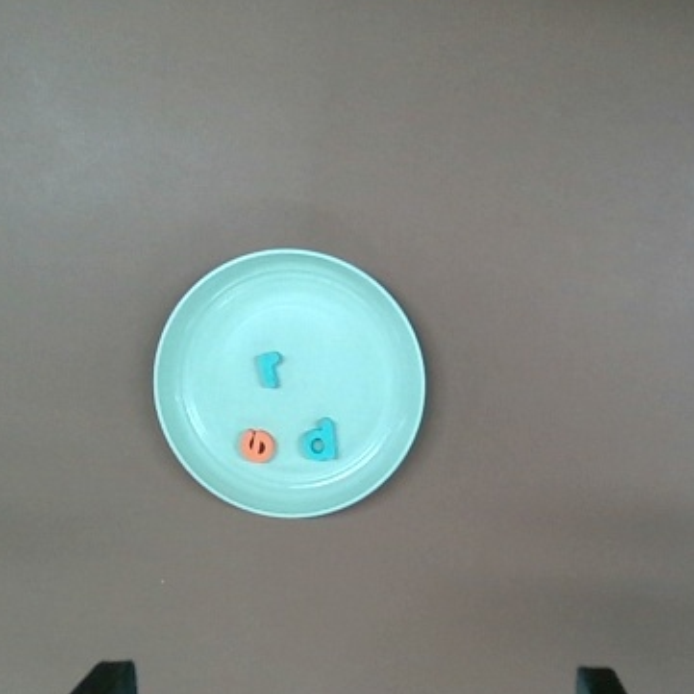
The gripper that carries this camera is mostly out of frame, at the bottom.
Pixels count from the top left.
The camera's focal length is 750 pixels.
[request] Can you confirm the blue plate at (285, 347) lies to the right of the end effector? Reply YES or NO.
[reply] NO.
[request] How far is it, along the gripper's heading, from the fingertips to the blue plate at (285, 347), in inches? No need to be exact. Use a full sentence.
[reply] The approach depth from the fingertips to the blue plate at (285, 347) is about 16 inches.
